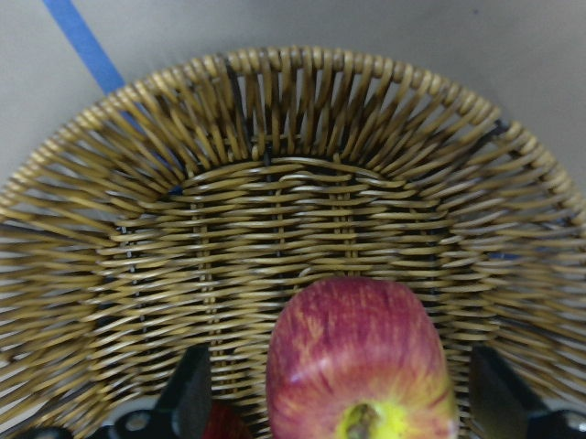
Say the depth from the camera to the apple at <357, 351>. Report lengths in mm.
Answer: 110
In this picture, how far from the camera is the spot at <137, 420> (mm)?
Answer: 102
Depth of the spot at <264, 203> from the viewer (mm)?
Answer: 166
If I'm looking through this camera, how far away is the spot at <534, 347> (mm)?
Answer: 170
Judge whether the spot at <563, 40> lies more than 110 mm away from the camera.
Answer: yes
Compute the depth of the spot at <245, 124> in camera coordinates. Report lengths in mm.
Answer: 158
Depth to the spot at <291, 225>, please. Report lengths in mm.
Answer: 169
